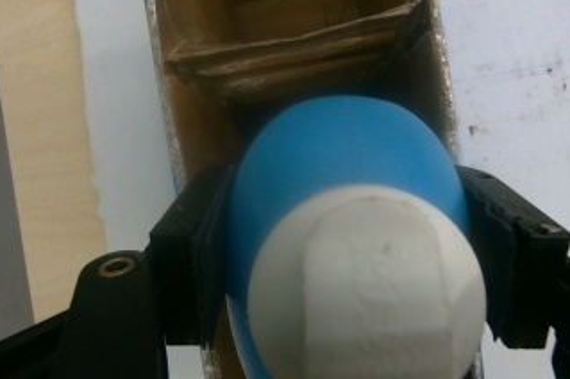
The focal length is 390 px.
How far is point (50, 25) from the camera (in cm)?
33.8
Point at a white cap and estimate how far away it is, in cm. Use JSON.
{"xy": [367, 303], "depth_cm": 5.3}
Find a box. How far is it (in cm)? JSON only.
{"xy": [286, 25], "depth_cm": 30.6}
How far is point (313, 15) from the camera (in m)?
0.30
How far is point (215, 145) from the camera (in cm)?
18.6
